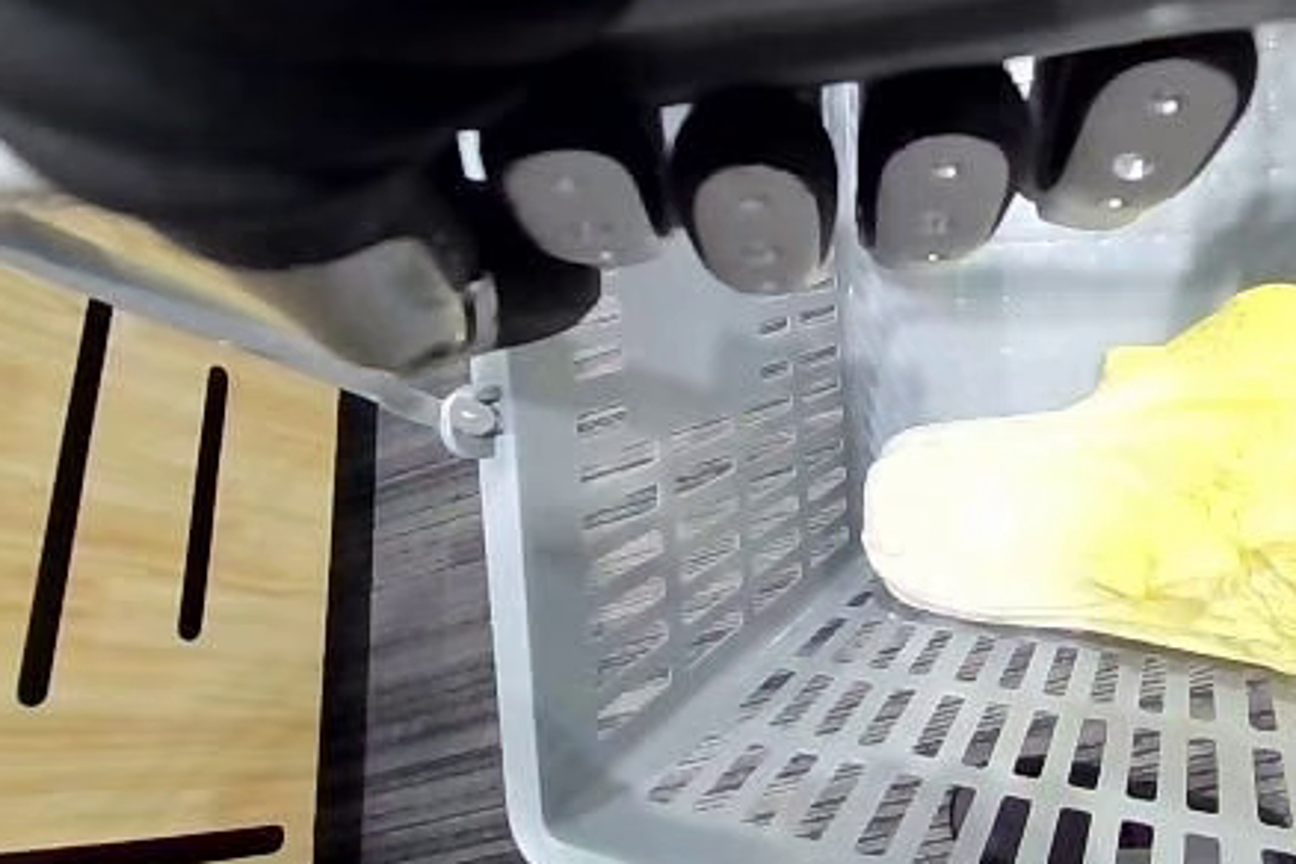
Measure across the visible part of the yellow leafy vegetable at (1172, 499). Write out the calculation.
True span ≈ 10.8 cm
Edge pixels: (1146, 641), (1206, 322)
Span in pixels = √((1206 − 1146)² + (641 − 322)²) = 325 px
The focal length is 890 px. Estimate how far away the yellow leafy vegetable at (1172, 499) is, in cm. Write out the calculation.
Depth = focal length × true span / span in pixels = 890 × 10.8 / 325 = 29.6 cm
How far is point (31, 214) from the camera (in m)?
0.09
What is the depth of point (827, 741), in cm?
27.0
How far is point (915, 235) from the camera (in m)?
0.09
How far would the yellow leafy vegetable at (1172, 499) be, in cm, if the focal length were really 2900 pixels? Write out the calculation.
Depth = focal length × true span / span in pixels = 2900 × 10.8 / 325 = 96.4 cm
